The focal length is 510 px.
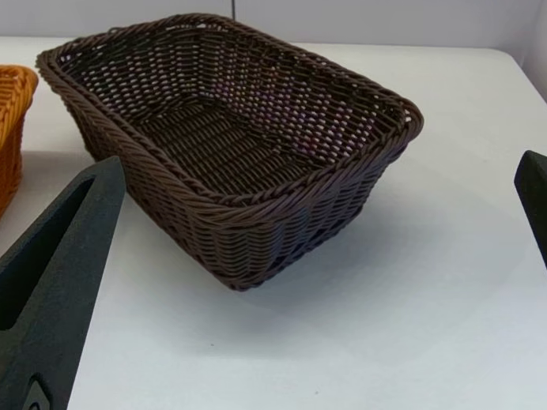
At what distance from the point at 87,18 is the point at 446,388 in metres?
0.689

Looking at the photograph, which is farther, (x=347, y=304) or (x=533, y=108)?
(x=533, y=108)

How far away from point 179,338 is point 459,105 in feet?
1.389

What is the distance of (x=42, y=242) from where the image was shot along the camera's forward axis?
0.096 m

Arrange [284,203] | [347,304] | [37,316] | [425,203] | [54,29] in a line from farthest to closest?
[54,29] → [425,203] → [347,304] → [284,203] → [37,316]

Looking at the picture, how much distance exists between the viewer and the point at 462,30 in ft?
2.356

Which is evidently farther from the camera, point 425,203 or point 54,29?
point 54,29

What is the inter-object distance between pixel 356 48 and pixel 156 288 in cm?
48.3

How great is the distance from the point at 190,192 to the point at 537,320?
259 mm

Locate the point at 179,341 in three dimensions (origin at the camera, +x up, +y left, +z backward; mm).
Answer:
(-94, 65, -356)

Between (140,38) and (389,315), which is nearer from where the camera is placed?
(389,315)

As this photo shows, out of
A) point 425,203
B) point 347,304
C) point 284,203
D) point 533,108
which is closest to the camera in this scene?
point 284,203

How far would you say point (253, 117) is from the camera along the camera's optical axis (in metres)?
0.533

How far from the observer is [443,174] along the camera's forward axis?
492 millimetres

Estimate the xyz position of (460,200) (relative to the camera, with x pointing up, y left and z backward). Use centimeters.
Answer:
(0.4, -17.0, -46.3)

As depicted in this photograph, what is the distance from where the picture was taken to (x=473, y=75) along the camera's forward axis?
64.8 cm

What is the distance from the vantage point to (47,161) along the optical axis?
523mm

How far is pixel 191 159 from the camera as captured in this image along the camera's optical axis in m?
0.497

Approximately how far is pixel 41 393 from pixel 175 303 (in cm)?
30.5

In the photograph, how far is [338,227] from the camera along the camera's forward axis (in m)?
0.412

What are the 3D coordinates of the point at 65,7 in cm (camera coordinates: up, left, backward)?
(28.9, 30.4, -73.4)

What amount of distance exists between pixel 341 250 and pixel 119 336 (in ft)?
0.597

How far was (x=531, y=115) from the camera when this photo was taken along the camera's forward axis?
1.876 feet
